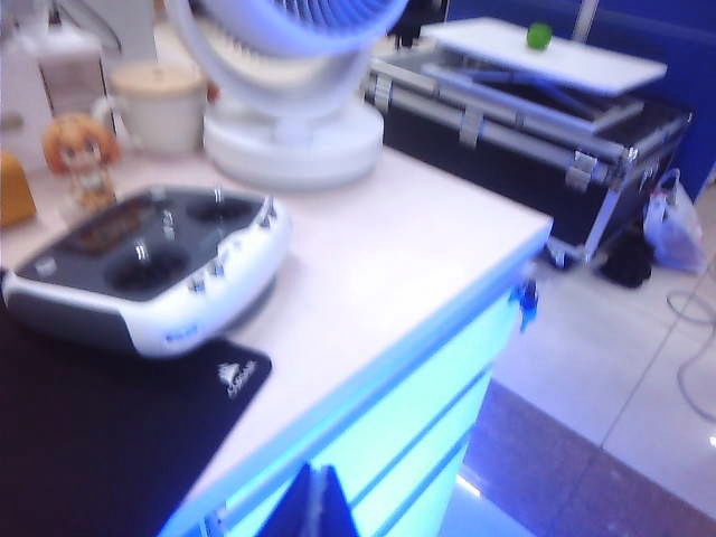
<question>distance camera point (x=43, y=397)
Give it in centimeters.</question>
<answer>30.8 cm</answer>
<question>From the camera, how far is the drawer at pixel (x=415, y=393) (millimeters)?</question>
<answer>461 mm</answer>
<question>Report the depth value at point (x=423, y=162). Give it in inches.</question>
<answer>79.7 in</answer>
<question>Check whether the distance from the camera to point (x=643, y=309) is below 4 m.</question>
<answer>Yes</answer>
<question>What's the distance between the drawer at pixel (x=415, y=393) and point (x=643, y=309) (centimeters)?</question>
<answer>152.4 cm</answer>
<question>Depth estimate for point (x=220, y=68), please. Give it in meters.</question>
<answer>0.520 m</answer>
